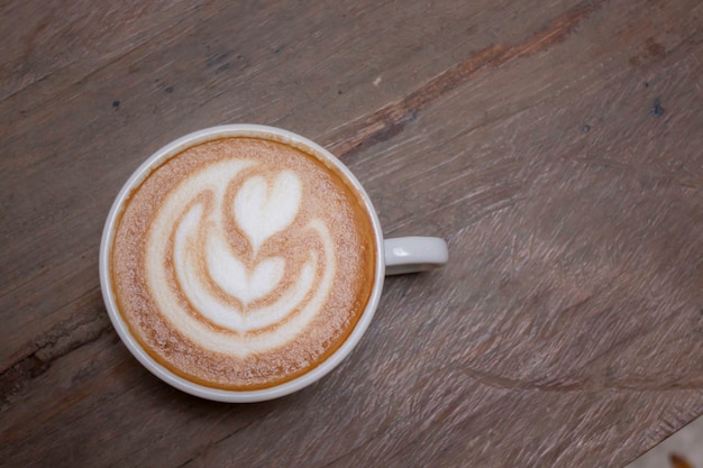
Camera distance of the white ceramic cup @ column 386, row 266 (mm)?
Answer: around 380 mm
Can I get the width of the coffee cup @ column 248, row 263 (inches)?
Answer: around 3.7 in
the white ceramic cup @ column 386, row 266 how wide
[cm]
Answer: around 9.5 cm
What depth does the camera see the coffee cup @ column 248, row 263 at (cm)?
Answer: around 36.5 cm
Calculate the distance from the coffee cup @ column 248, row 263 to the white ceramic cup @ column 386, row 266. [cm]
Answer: around 5.0 cm
